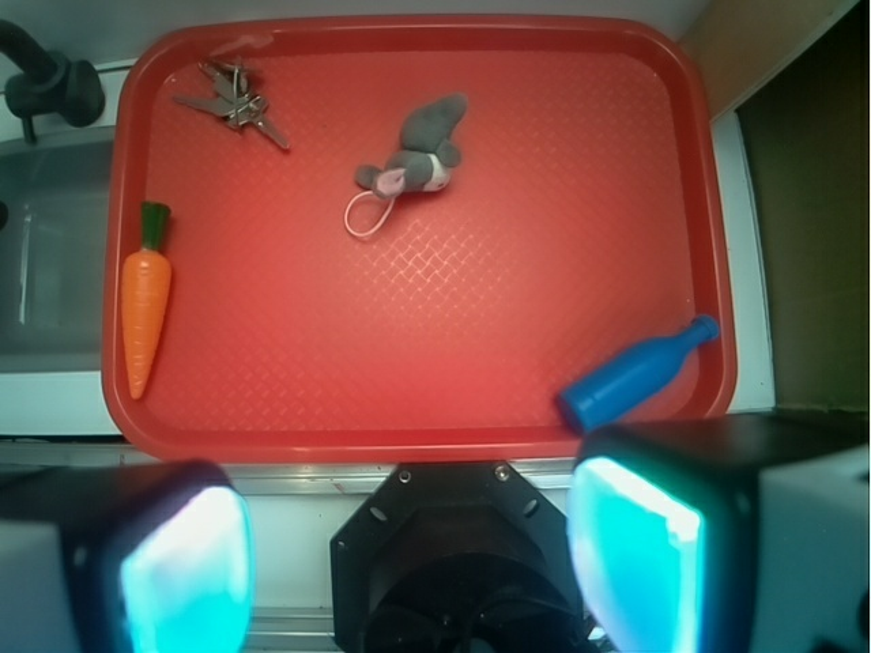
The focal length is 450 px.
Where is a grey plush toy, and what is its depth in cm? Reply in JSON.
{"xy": [422, 150], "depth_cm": 29.6}
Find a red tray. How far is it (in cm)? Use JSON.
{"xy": [408, 442], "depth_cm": 28.6}
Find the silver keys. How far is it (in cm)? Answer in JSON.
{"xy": [233, 102], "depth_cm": 31.2}
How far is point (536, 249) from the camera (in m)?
0.31
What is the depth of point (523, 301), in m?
0.31
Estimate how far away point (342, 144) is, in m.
0.31
